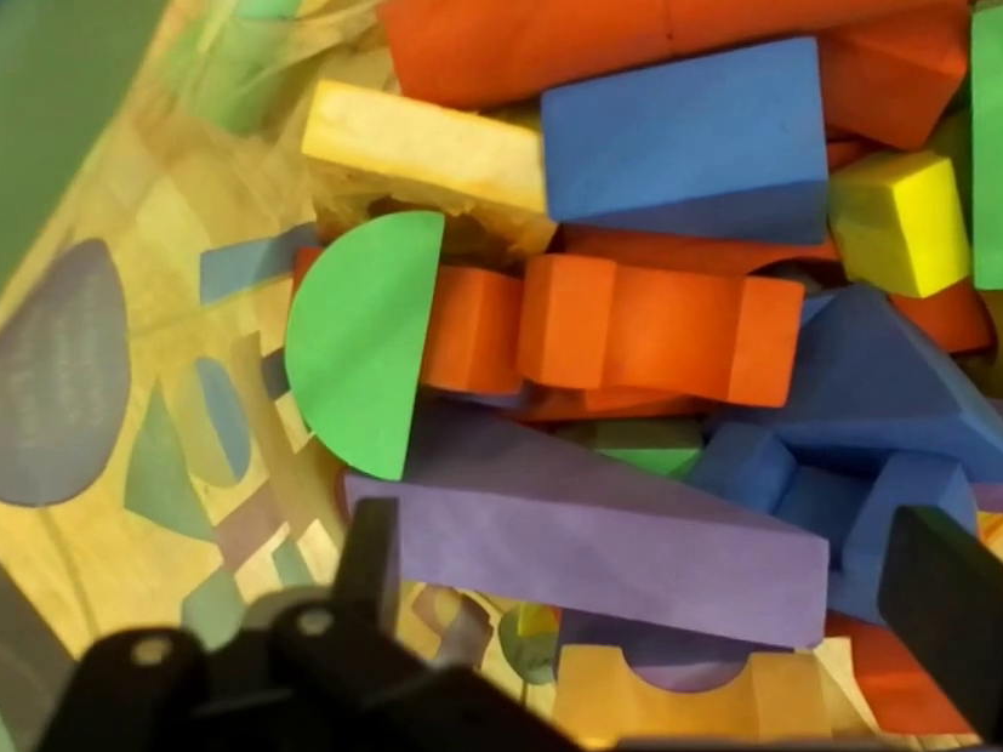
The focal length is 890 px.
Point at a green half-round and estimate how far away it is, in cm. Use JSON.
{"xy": [368, 345], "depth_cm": 26.0}
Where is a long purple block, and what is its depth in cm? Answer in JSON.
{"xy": [604, 563], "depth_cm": 27.1}
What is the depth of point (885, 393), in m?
0.254
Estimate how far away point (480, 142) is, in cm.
24.6
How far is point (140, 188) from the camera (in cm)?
39.8
